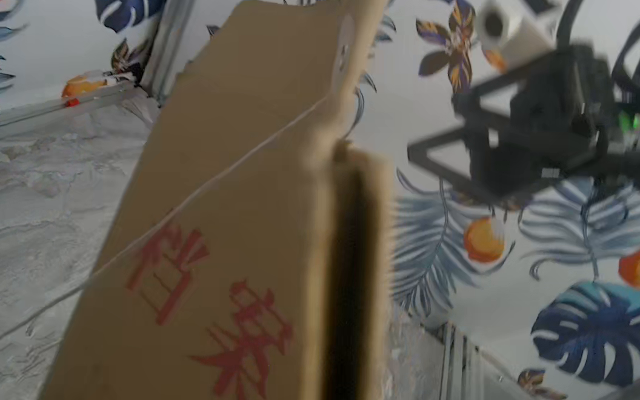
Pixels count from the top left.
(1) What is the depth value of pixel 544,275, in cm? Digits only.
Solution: 68.9
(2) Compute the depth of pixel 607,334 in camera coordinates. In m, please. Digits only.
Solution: 0.684
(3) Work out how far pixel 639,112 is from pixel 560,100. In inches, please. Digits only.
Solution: 2.4
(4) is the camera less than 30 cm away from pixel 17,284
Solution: No.
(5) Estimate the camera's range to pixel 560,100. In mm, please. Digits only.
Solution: 274
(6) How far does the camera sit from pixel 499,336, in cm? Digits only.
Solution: 76.8
